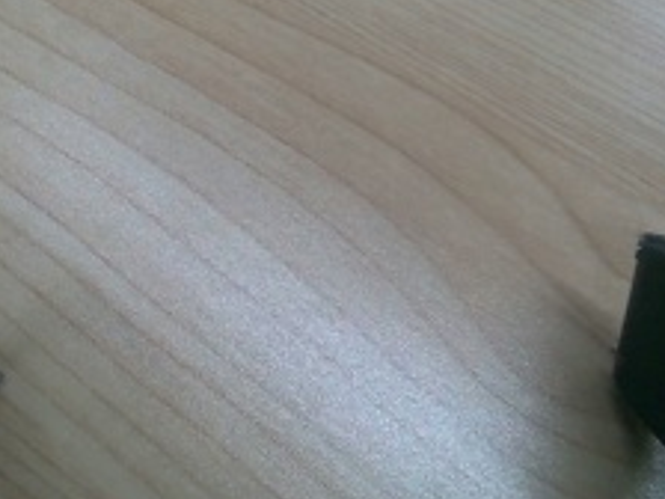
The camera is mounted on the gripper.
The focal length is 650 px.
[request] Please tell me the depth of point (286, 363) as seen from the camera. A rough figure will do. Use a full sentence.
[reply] Point (286, 363) sits 10 cm from the camera.
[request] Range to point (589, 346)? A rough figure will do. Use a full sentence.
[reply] The distance from the camera to point (589, 346) comes out to 11 cm.
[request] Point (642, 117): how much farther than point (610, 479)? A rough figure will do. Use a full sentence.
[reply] The depth of point (642, 117) exceeds that of point (610, 479) by 3 cm.
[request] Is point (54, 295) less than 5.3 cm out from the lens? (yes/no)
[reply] No
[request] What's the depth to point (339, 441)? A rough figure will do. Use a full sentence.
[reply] The distance from the camera to point (339, 441) is 10 cm.
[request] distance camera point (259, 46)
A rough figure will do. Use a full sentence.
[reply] The camera is separated from point (259, 46) by 12 cm.
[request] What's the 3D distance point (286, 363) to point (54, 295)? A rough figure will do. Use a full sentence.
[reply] The distance separating point (286, 363) and point (54, 295) is roughly 4 cm.
